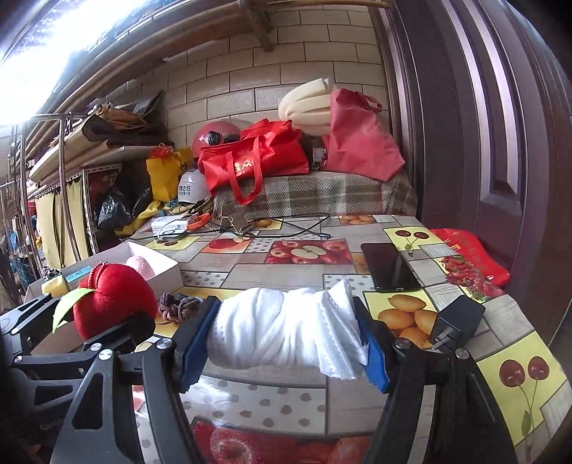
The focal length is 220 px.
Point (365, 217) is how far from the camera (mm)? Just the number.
597
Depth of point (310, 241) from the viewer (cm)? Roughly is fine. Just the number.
49
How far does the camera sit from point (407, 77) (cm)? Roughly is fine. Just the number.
57
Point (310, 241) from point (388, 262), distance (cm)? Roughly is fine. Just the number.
19
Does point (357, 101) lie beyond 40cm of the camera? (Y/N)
Y.
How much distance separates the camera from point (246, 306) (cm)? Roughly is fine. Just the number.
10
